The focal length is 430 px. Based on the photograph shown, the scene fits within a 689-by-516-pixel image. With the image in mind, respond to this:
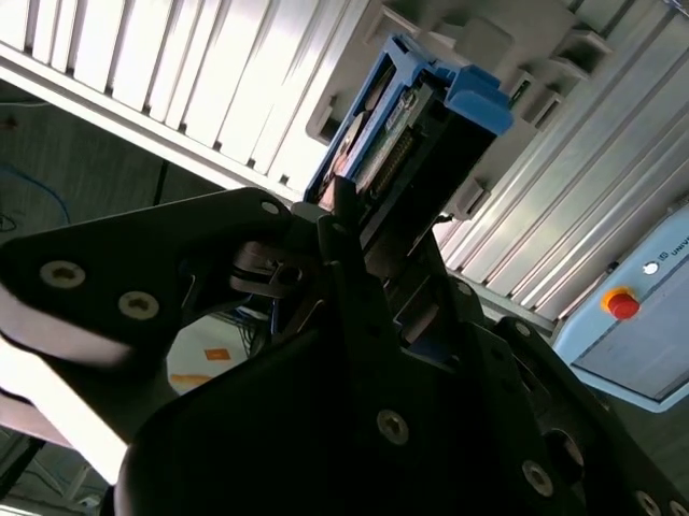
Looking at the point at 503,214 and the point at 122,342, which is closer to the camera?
the point at 122,342

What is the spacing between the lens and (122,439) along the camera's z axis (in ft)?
0.204

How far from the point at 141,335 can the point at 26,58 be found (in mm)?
498

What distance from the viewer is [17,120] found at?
1.278 metres

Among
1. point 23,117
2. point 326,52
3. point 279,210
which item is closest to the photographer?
point 279,210

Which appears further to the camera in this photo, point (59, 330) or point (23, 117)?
point (23, 117)

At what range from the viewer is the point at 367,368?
7.5cm

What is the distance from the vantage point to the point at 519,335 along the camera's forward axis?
0.117 metres

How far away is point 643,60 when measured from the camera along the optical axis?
39.4 centimetres

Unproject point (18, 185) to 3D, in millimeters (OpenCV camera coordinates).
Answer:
(-1070, -231, 1390)

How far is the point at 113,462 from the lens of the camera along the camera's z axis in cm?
6.5

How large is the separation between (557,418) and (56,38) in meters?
0.514

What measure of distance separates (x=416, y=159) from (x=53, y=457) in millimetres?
2575

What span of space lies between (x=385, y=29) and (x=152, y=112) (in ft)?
0.825

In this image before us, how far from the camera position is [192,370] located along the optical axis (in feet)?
5.177

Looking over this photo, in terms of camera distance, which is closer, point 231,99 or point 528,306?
point 231,99

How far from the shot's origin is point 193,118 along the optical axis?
44.4cm

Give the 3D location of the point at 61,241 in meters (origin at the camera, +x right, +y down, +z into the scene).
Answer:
(-0.050, -0.003, 0.075)

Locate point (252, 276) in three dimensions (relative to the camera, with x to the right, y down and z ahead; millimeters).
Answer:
(-23, 5, 108)

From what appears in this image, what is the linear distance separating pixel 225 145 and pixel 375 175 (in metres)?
0.349

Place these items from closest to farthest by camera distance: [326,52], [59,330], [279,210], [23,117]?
[59,330], [279,210], [326,52], [23,117]

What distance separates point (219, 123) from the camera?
0.444 m

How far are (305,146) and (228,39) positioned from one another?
124mm
